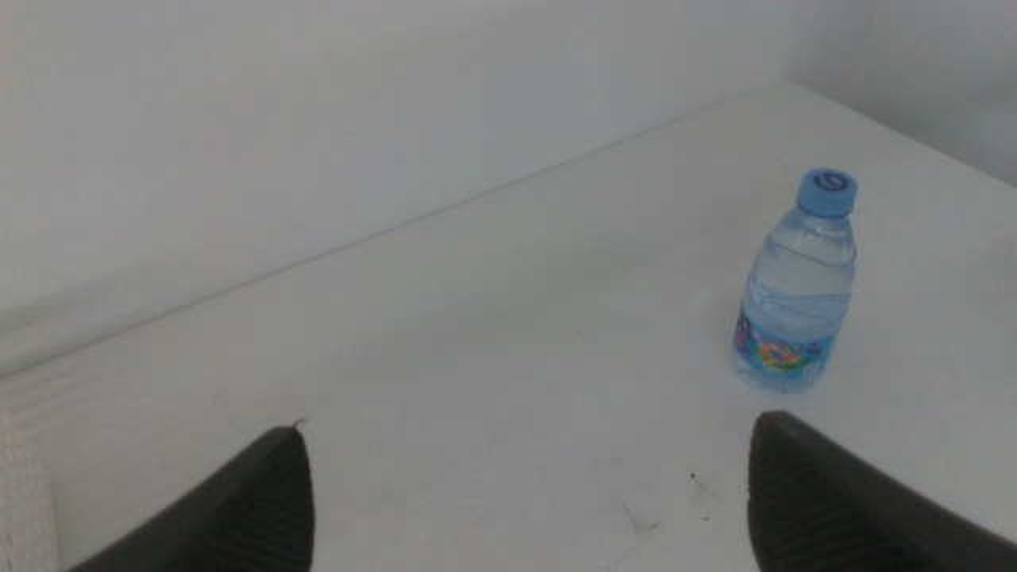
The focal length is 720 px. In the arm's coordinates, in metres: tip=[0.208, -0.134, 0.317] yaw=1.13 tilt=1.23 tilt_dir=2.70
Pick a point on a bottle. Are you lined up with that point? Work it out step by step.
Bottle: at (800, 286)
Going straight down, the gripper lands: below the picture
Offset right in the picture: about 0.171 m
Offset up in the picture: about 0.260 m
Picture right, in the arm's axes = (cos(yaw), sin(yaw)) = (cos(1.13), sin(1.13)) = (0.427, 0.904)
Picture up, in the arm's axes = (-sin(yaw), cos(yaw)) = (-0.904, 0.427)
Move = offset right * picture right + offset up * picture up = 0.171 * (0.427, 0.904) + 0.260 * (-0.904, 0.427) = (-0.162, 0.266) m
Target = tip + move = (0.208, -0.134) + (-0.162, 0.266) = (0.046, 0.132) m
Length of the move = sqrt((-0.162)^2 + 0.266^2) = 0.311 m
Lined up (within 0.02 m)? 0.311 >= 0.02, so no
